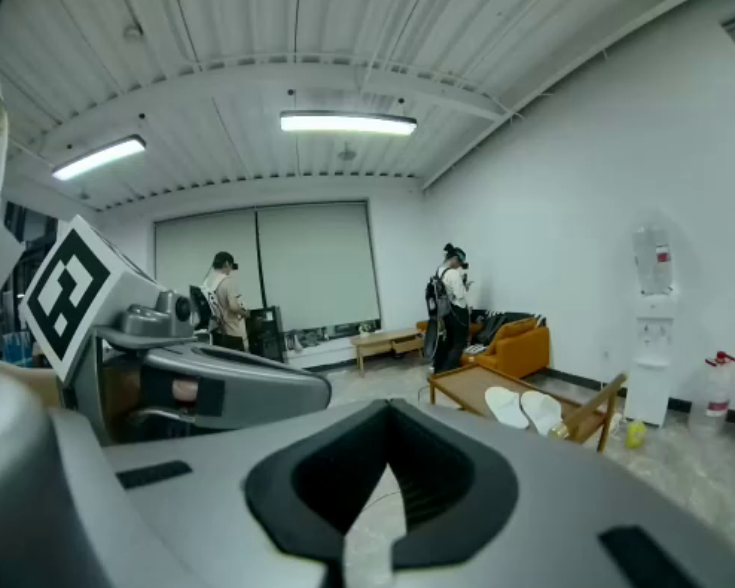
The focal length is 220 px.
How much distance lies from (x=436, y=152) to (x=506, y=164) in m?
1.143

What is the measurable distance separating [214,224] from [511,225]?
411.6 centimetres

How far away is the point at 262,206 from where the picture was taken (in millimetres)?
3226

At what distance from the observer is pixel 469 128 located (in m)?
2.159

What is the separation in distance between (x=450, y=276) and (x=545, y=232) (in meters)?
1.040

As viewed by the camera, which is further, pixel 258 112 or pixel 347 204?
pixel 347 204

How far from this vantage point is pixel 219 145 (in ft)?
6.775

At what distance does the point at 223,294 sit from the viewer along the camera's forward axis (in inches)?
69.68

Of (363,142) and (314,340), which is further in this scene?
(314,340)

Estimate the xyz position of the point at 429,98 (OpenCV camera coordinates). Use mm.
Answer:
(508, -1733, 1558)

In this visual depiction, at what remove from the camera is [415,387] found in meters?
2.293

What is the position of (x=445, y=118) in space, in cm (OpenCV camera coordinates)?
(83.6, -198.2, 203.3)

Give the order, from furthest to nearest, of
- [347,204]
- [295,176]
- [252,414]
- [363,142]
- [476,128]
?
[347,204] → [295,176] → [363,142] → [476,128] → [252,414]

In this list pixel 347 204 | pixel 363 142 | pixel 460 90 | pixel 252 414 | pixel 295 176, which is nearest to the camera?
pixel 252 414

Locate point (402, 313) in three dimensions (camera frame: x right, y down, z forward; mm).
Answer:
(579, 322, 3665)

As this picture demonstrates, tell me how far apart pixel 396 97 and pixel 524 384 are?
2.486m

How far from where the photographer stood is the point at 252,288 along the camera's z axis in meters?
3.293

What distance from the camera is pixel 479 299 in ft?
9.237

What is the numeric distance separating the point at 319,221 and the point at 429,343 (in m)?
2.535

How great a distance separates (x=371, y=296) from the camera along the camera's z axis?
3.691 m

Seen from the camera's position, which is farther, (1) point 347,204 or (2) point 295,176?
(1) point 347,204

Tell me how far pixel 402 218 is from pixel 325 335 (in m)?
2.323

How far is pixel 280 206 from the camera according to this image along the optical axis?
10.973ft
